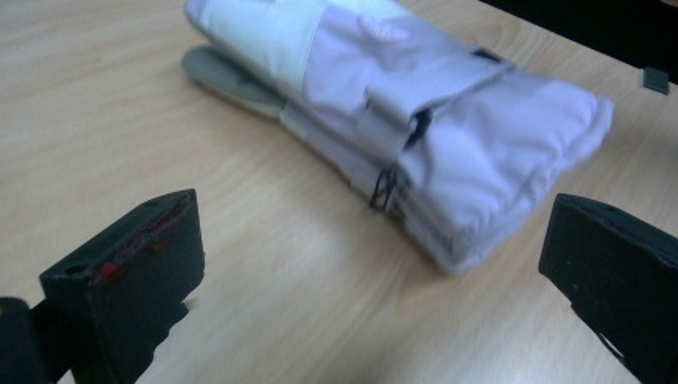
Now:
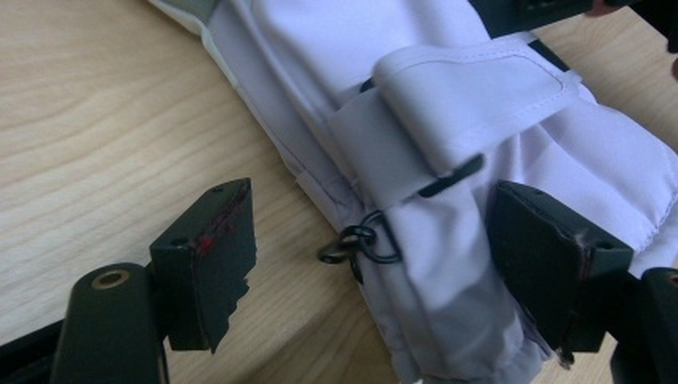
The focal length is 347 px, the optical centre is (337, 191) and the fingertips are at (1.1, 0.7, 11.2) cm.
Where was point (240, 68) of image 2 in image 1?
[305, 127]
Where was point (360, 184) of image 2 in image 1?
[383, 160]
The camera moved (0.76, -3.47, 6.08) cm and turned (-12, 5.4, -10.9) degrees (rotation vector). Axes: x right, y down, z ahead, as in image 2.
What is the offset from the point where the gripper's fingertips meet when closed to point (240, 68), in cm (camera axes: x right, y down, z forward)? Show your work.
Same point in image 1: (305, 127)
Lens distortion: small
With the camera's turn undone = (305, 127) rotated by (12, -5.4, 10.9) degrees = (290, 38)
Parallax in x = 290 - 240 = 50 px
Pixels from centre = 290 - 337 = -47 px
Depth = (focal length × move right - pixels from centre × move ahead) / parallax = (347 × 0.76 - (-47) × 6.08) / 50 = (263.72 - (-285.76)) / 50 = 549.48 / 50 = 11.0 cm
Right of the camera = (x - centre x) × depth / focal length = (240 - 337) × 11.0 / 347 = -3.1 cm
Down from the camera = (y - centre y) × depth / focal length = (68 - 191) × 11.0 / 347 = -3.9 cm
Offset = (right, down, depth) - fingertips = (-3.1, -3.9, 11.0) - (1.1, 0.7, 11.2) = (-4.2, -4.6, -0.2) cm
Would closing now pinch that exact spot? no
